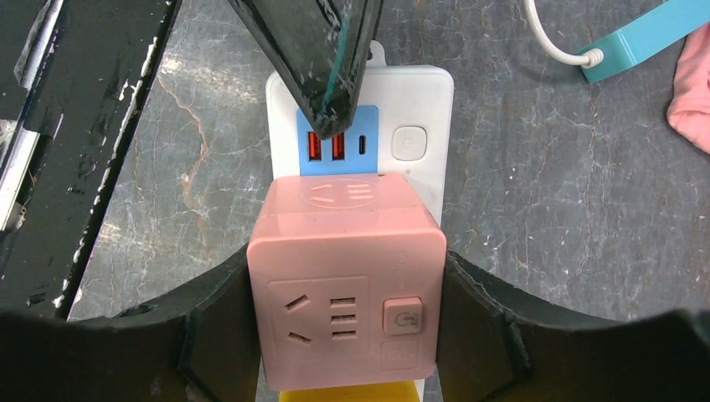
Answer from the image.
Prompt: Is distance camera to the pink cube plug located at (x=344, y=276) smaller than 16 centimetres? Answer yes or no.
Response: Yes

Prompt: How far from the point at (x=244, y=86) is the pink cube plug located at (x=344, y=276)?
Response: Around 20.9 centimetres

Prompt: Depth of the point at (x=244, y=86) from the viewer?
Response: Around 26.9 centimetres

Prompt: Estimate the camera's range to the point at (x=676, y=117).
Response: Around 32.8 centimetres

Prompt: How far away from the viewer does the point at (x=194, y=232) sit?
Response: Around 26.4 centimetres

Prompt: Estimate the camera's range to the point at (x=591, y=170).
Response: Around 32.4 centimetres

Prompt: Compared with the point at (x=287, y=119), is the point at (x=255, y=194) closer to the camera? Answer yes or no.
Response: No

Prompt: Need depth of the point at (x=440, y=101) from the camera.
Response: Around 15.6 centimetres

